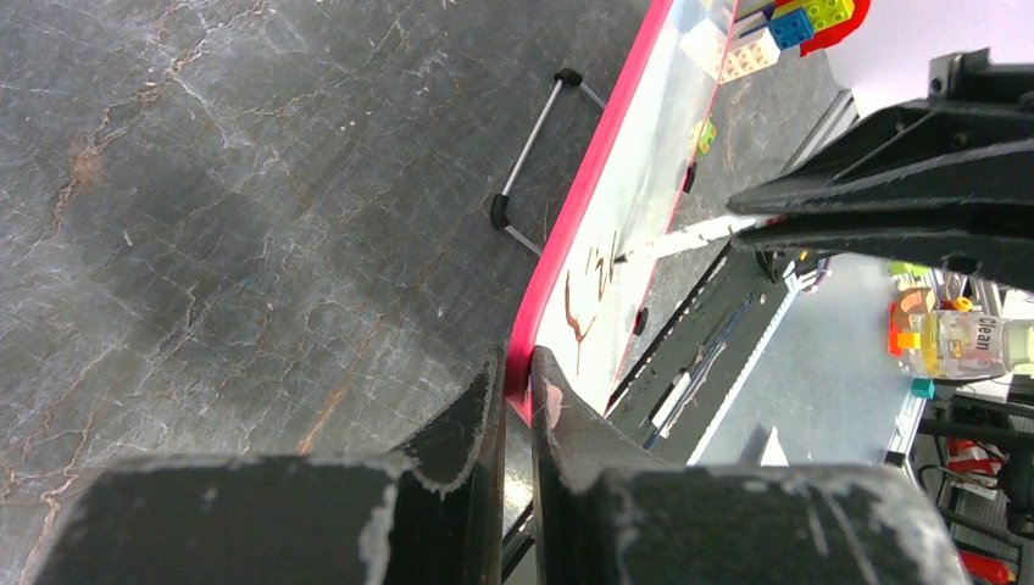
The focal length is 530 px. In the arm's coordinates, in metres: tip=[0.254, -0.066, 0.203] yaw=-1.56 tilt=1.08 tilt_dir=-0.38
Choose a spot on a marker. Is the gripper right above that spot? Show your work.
Marker: at (698, 234)
Spot straight below the gripper: (325, 346)
Error right in the image ≈ 0.103 m
Error up in the image ≈ 0.049 m
Image right, in the arm's axes = (cos(yaw), sin(yaw)) = (cos(-1.56), sin(-1.56)) = (0.011, -1.000)
Image up, in the arm's axes = (-sin(yaw), cos(yaw)) = (1.000, 0.011)
Move = error right × image right + error up × image up = 0.103 × (0.011, -1.000) + 0.049 × (1.000, 0.011) = (0.050, -0.102) m
New position = tip + move = (0.254, -0.066) + (0.050, -0.102) = (0.304, -0.168) m
Length of the move = √(0.050² + (-0.102)²) = 0.114 m
Lined up (within 0.02 m)? 0.114 ≥ 0.02, so no
